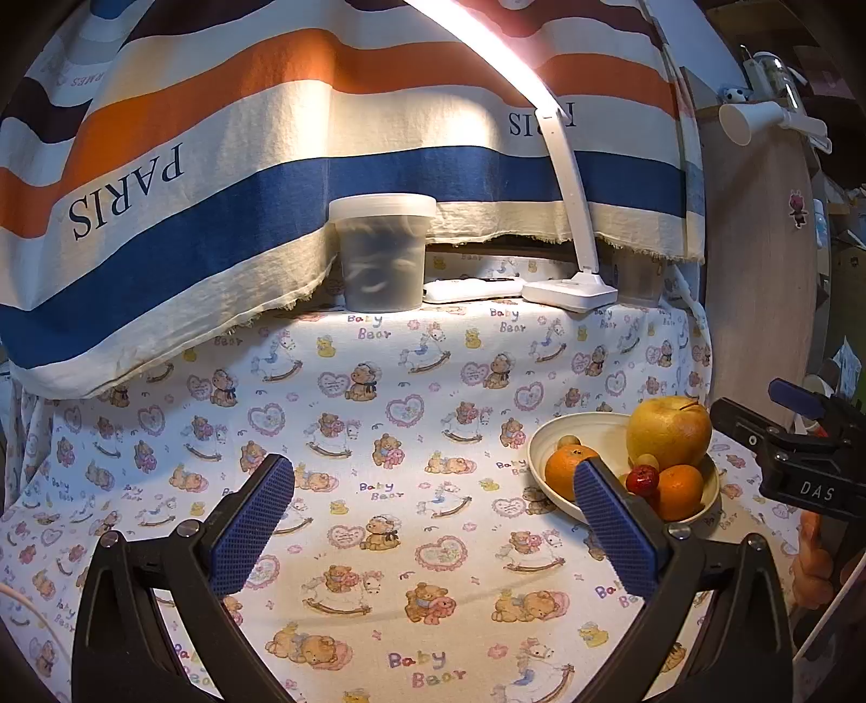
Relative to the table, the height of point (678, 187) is 0.31 metres.
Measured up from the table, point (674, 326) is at 0.12 metres.
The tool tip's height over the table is 0.12 metres.
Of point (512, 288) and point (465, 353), point (512, 288) is higher.
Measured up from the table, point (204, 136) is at 0.31 metres.
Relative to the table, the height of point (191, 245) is 0.22 metres.
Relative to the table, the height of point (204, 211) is 0.24 metres.
